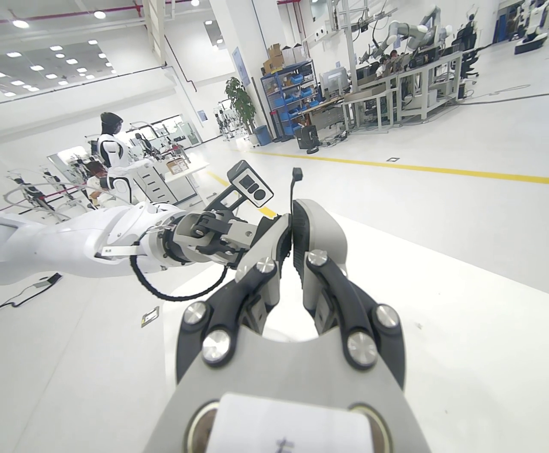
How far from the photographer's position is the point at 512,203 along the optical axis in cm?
131.0

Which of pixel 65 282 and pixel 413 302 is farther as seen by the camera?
pixel 65 282

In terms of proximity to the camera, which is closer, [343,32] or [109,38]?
[343,32]

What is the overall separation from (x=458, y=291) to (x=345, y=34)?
484.2 centimetres

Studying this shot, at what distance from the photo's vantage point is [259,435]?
4.2cm

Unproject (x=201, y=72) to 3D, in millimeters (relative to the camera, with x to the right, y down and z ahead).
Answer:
(-2686, -4191, 5749)

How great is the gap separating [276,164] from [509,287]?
3.588 metres

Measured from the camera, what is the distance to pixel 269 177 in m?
3.214

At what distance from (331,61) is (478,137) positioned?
375.9cm

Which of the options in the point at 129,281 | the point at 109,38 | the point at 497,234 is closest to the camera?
the point at 497,234

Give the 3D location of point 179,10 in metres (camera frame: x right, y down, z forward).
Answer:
(-3.034, -5.470, 5.170)

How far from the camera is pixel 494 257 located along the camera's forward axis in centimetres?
105.7

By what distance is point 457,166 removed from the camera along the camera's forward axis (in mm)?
1858

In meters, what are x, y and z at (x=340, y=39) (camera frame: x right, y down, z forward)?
(1.035, -3.615, 4.011)

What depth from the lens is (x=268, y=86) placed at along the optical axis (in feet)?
14.215

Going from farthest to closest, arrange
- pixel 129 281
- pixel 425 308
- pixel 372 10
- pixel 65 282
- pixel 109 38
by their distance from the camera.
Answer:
pixel 109 38
pixel 372 10
pixel 65 282
pixel 129 281
pixel 425 308

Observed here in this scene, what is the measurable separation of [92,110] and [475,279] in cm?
760.7

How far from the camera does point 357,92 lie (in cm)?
347.3

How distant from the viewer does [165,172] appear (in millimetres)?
2813

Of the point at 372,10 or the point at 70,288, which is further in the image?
the point at 372,10

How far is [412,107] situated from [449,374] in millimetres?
4071

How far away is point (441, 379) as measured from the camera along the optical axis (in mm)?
272

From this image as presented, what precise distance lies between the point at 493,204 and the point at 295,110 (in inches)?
164.48
